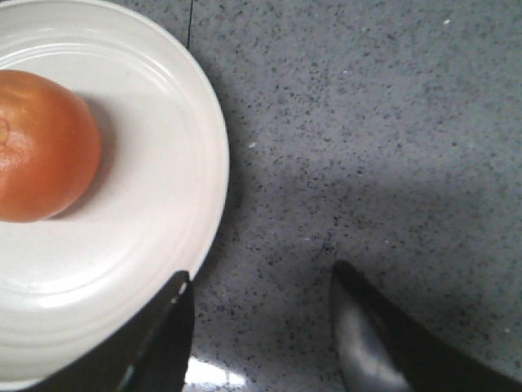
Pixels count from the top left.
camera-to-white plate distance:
21.7 cm.
